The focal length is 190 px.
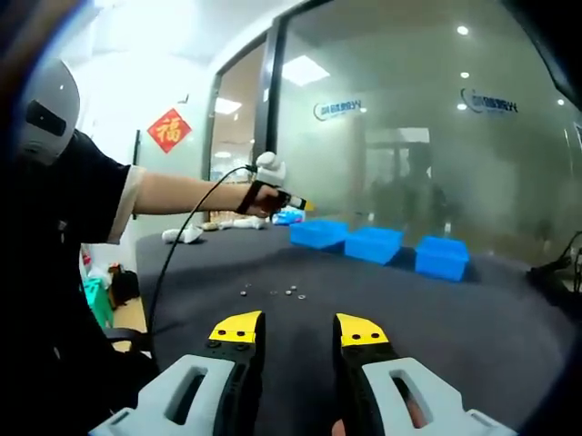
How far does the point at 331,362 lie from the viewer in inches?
5.62

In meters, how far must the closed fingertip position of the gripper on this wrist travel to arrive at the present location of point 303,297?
0.15

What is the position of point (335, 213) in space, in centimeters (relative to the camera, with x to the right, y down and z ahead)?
(14.6, -4.8, 79.2)

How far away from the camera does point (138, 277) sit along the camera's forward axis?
10.14 inches

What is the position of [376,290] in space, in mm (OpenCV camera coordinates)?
(124, 107, 284)

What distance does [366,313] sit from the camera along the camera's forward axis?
8.72 inches

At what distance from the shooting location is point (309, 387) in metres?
0.12

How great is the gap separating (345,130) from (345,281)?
62.5 cm

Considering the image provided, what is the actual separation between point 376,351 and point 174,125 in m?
1.97

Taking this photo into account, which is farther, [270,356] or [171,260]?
[171,260]

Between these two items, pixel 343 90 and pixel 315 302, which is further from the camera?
pixel 343 90

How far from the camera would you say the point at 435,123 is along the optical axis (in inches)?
18.31

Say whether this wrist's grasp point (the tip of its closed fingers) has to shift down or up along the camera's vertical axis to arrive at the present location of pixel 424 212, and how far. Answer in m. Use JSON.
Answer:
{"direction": "up", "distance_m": 0.097}

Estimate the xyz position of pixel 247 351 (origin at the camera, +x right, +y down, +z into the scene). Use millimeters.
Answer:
(-21, 52, 64)

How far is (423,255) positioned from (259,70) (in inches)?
62.34

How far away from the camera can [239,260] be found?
1.337 feet

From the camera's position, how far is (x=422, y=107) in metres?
0.48

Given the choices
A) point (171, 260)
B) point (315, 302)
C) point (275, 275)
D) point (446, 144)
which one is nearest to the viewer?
point (315, 302)

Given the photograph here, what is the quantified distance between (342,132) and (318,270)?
1.958 feet

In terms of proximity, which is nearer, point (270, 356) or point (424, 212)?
point (270, 356)

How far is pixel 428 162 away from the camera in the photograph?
1.677ft

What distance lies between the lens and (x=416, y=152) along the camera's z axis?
1.756ft

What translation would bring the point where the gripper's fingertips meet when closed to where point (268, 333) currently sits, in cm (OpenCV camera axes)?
(-4.5, 6.3, 5.6)

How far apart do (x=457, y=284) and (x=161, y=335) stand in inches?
18.53

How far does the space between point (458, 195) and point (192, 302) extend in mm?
723

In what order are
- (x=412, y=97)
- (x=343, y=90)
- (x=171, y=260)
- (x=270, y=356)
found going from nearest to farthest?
1. (x=270, y=356)
2. (x=171, y=260)
3. (x=412, y=97)
4. (x=343, y=90)

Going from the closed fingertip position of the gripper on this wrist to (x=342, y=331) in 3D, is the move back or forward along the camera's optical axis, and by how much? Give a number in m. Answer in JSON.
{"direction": "back", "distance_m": 0.045}
